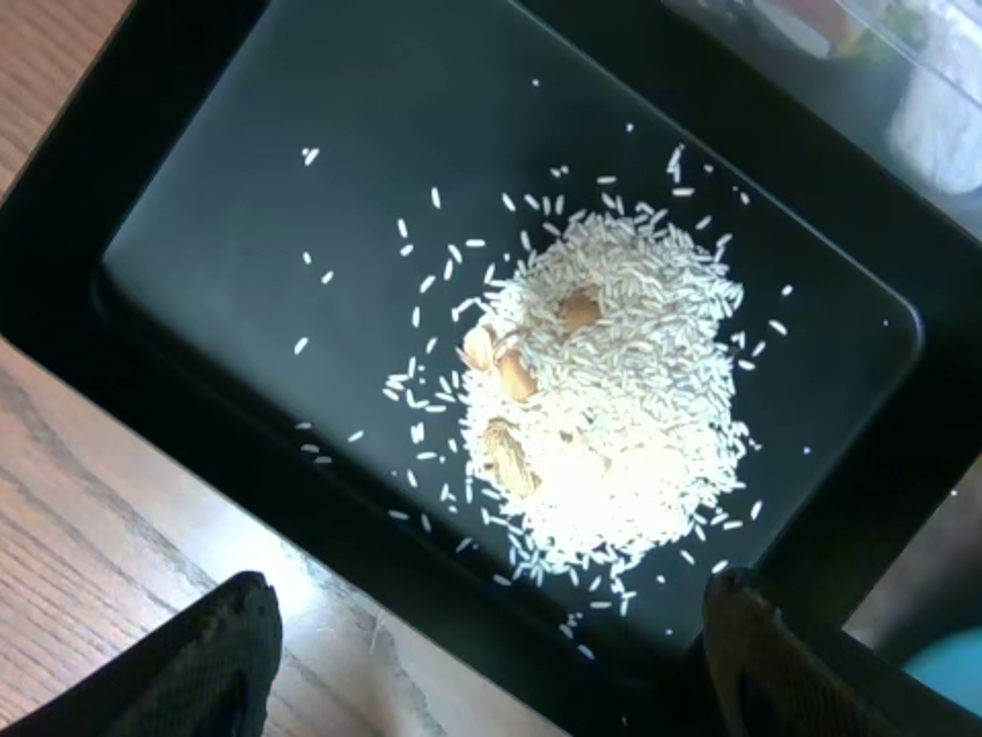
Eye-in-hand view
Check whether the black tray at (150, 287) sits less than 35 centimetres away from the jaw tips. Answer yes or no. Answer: Yes
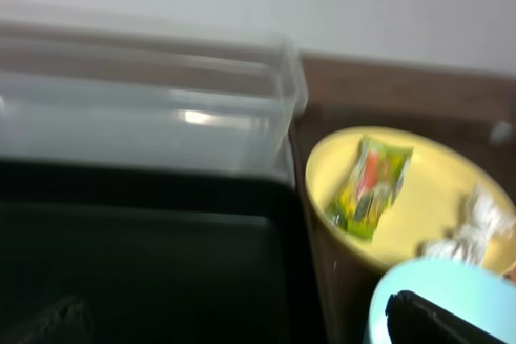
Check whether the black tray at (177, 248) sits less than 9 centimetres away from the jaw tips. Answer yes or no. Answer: No
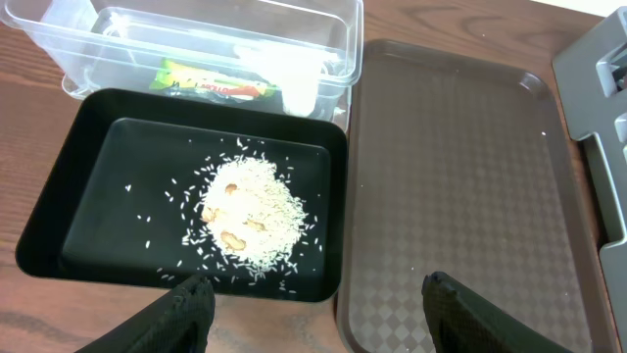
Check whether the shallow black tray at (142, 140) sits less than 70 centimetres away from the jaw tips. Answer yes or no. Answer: Yes
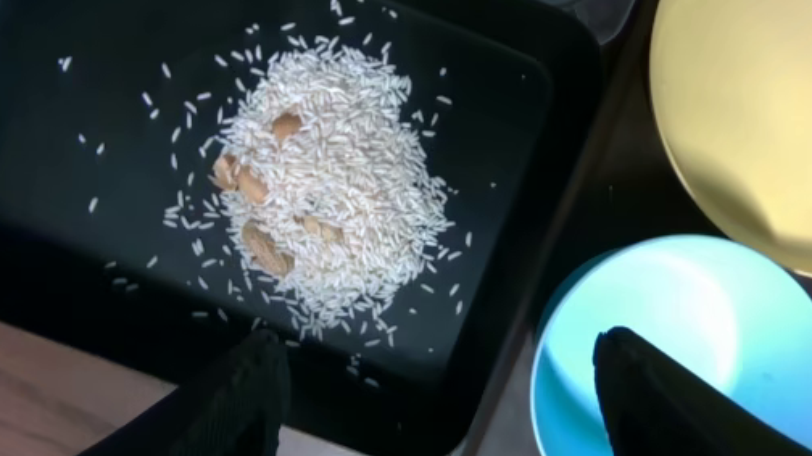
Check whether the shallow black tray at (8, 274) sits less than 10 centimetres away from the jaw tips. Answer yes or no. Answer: No
